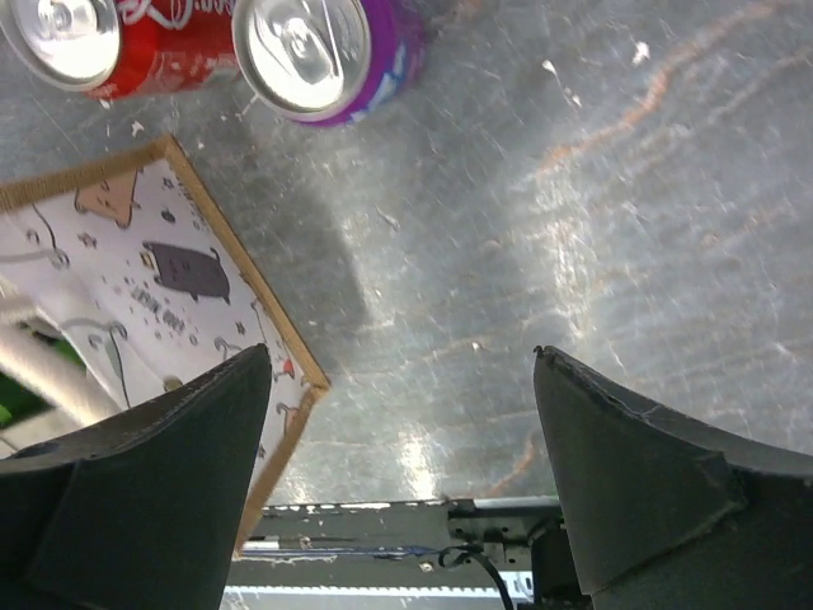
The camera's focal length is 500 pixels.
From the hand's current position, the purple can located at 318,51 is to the left.
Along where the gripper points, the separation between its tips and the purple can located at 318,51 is 4.4in.
